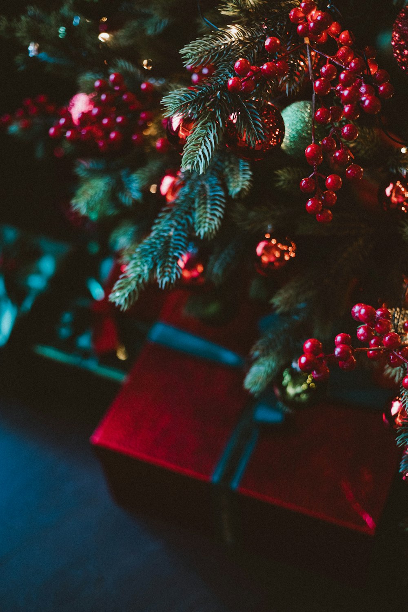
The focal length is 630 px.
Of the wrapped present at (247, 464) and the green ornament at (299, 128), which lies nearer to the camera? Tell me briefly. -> The green ornament is nearer the lens.
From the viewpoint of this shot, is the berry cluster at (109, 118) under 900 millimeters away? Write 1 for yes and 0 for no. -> 1
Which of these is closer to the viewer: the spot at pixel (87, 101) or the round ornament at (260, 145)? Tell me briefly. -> I'd say the round ornament at (260, 145).
